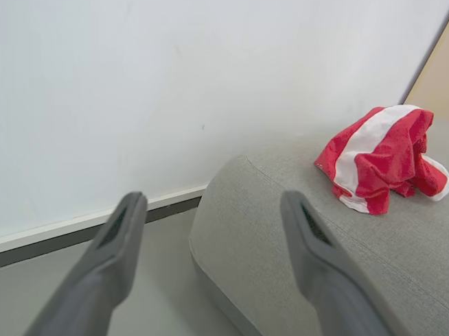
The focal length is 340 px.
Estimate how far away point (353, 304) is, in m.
0.07
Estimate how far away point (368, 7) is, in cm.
95.6
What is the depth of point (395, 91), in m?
1.46
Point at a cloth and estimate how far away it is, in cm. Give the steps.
Location: (373, 162)
Edge pixels: (329, 177), (426, 148)
Size in pixels = √((426 - 329)² + (177 - 148)²) = 101 px
Physical size ≈ 13.6 cm
Distance from the camera = focal length · physical size / size in pixels = 340 · 13.6 / 101 = 45.8 cm
